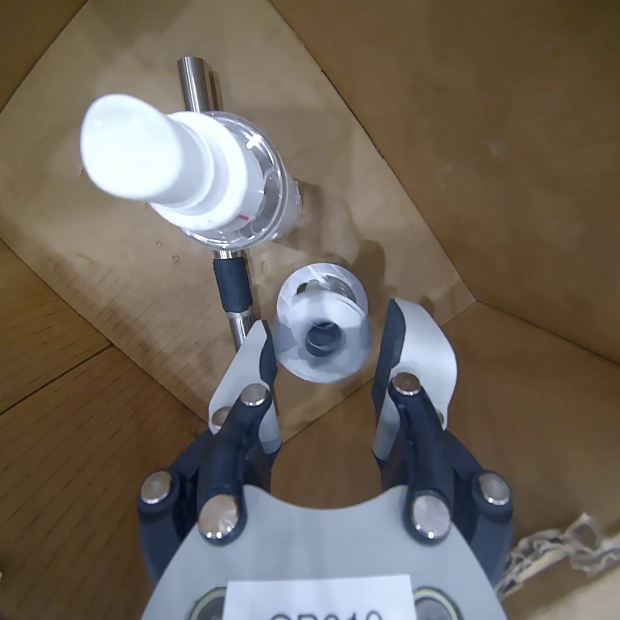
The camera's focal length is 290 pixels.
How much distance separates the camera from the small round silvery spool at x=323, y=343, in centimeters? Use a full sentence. The small round silvery spool at x=323, y=343 has a depth from the camera of 14.4 centimeters.
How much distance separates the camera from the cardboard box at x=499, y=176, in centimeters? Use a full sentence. The cardboard box at x=499, y=176 has a depth from the camera of 9.1 centimeters.
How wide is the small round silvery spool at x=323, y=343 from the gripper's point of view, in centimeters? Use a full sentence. A grasp on the small round silvery spool at x=323, y=343 requires a jaw opening of about 4.5 centimeters.
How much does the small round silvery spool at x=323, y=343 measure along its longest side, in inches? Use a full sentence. The object referred to as the small round silvery spool at x=323, y=343 is roughly 2.6 inches long.
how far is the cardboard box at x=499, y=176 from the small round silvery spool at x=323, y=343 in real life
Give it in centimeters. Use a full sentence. As the crow flies, the small round silvery spool at x=323, y=343 to the cardboard box at x=499, y=176 is 10.2 centimeters.
